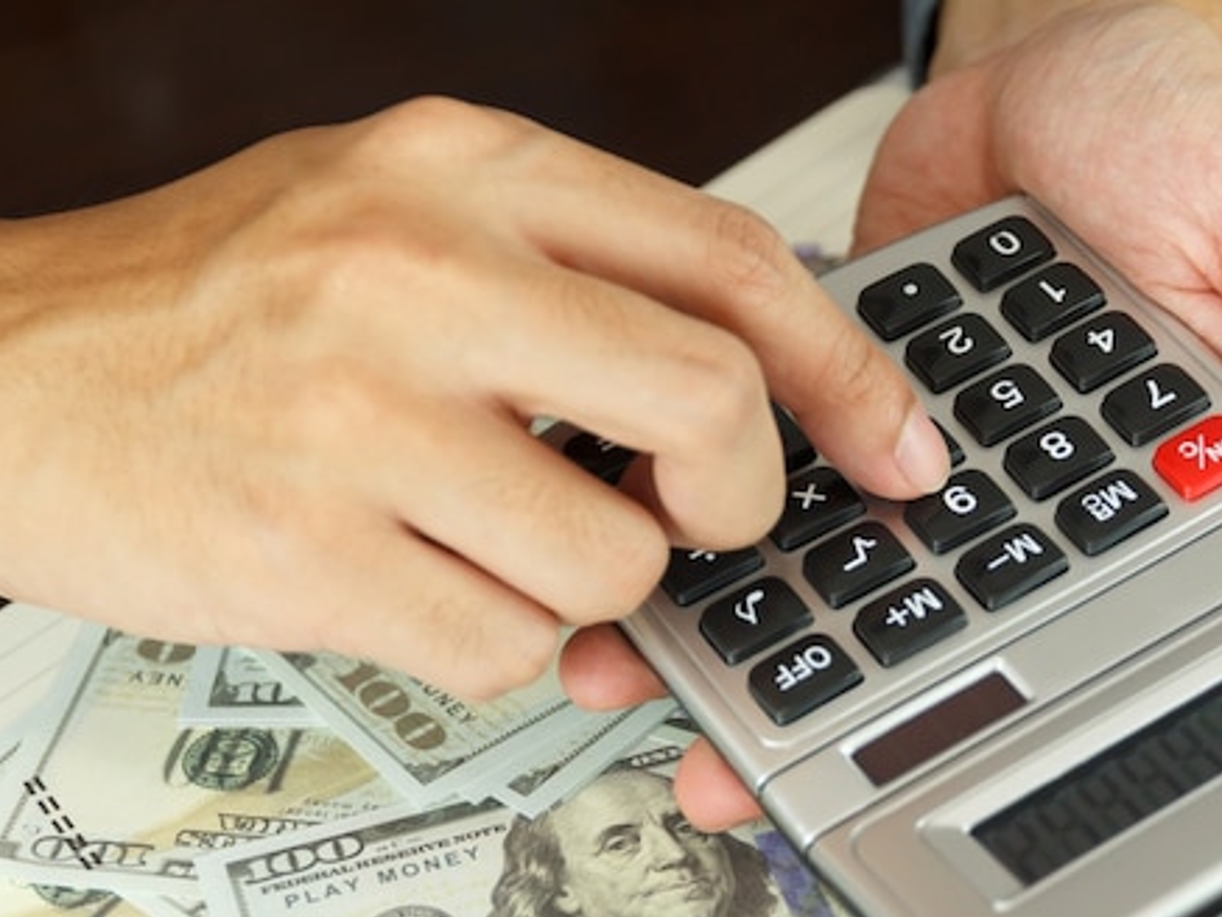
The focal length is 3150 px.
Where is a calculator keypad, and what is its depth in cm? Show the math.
Pixel: (991, 513)
Edges: (728, 663), (1147, 334)
Apparent span = sqrt((1147 - 728)^2 + (663 - 334)^2) = 533 px
True span ≈ 9.8 cm
Distance = focal length * true span / apparent span = 3150 * 9.8 / 533 = 57.9 cm
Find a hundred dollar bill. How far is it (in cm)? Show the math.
Pixel: (155, 778)
Edges: (9, 784), (373, 767)
Apparent span = sqrt((373 - 9)^2 + (784 - 767)^2) = 364 px
True span ≈ 7.0 cm
Distance = focal length * true span / apparent span = 3150 * 7.0 / 364 = 60.6 cm
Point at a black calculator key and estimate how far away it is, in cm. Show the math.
Pixel: (957, 510)
Edges: (913, 529), (1005, 493)
Apparent span = sqrt((1005 - 913)^2 + (529 - 493)^2) = 99 px
True span ≈ 1.8 cm
Distance = focal length * true span / apparent span = 3150 * 1.8 / 99 = 57.3 cm
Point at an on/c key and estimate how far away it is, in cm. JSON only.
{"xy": [1206, 457], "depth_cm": 58.1}
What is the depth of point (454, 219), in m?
0.528
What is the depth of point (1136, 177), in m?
0.641
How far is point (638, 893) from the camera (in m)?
0.573
